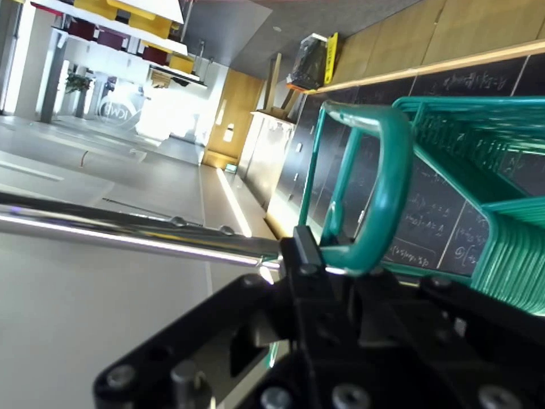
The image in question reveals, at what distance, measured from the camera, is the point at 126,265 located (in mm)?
3079

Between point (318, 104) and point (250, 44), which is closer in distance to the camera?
point (318, 104)

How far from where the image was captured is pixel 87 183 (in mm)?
3709

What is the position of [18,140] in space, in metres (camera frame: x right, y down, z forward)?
(-3.798, -0.957, 5.532)

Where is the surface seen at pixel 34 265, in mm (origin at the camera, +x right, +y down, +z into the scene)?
(-1709, 438, 2665)

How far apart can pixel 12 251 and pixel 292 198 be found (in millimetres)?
3393

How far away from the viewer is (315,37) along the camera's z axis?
515.3cm

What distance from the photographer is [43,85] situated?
6.97 m

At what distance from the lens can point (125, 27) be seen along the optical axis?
13.985ft

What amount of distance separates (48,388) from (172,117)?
649.3 cm

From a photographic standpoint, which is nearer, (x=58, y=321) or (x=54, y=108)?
(x=58, y=321)

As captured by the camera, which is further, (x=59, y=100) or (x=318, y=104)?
(x=59, y=100)

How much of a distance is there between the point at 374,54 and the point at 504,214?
12.963 ft

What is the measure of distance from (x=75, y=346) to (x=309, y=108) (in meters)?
4.36

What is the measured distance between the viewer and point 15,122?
6546mm

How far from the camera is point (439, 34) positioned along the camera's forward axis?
2.95m

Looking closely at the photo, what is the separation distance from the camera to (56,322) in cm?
218.2
